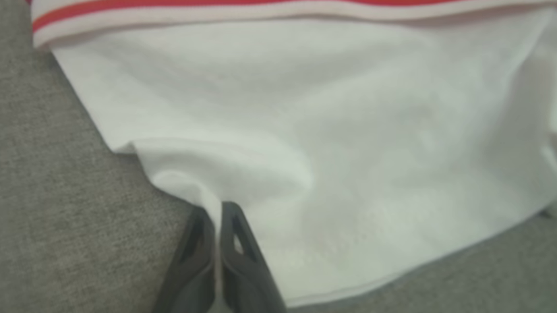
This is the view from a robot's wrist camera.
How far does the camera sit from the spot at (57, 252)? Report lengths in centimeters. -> ~7.7 centimeters
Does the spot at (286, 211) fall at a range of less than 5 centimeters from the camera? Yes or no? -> no
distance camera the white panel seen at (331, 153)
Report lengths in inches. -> ~4.6 inches
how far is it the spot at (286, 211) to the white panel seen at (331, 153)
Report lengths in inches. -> ~1.1 inches
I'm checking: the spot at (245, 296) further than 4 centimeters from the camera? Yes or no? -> yes
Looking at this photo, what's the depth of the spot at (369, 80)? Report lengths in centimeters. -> ~12.6 centimeters
